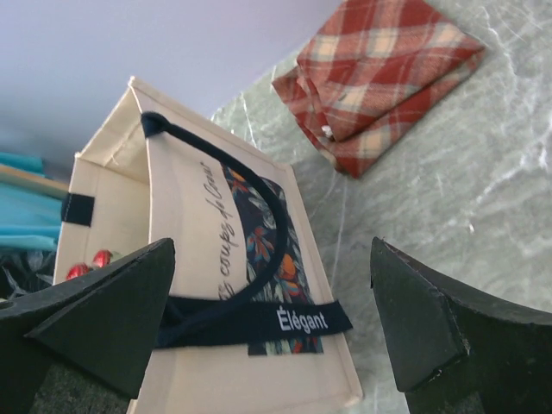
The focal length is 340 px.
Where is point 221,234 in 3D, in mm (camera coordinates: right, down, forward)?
(-56, 26, 308)

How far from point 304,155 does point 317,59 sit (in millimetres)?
148

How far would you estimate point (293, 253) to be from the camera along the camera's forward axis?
42.4 cm

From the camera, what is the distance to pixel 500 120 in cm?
35.9

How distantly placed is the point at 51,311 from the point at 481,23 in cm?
50.5

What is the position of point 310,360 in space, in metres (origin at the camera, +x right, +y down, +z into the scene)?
(0.030, 0.163, 0.356)

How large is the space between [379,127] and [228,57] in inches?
13.96

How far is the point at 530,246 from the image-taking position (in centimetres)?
30.9

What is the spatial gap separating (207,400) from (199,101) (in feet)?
2.029

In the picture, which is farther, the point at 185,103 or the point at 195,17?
the point at 185,103

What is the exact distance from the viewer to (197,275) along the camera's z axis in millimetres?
269

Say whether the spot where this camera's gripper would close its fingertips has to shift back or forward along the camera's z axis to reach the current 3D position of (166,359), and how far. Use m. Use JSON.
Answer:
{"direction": "forward", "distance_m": 0.077}

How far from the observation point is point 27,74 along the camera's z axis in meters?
0.628

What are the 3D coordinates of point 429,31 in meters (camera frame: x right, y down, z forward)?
(0.184, -0.218, 0.421)

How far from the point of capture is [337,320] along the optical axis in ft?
1.275

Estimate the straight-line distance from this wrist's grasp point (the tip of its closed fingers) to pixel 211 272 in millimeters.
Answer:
148

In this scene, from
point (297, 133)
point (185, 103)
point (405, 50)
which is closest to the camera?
point (405, 50)

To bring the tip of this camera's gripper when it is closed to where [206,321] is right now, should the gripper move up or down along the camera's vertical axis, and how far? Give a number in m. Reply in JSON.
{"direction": "down", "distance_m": 0.066}

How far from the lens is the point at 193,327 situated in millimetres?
239

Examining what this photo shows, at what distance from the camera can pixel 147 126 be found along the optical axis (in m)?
0.302

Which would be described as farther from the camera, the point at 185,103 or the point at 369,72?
the point at 185,103

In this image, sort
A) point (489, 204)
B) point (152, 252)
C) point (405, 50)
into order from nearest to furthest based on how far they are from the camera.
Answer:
point (152, 252)
point (489, 204)
point (405, 50)

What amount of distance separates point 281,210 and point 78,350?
0.948ft

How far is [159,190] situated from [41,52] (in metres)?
0.523

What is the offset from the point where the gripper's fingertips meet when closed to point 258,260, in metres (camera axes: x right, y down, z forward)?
(-0.019, 0.036, 0.189)

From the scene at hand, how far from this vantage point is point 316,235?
0.470 m

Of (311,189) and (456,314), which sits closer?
(456,314)
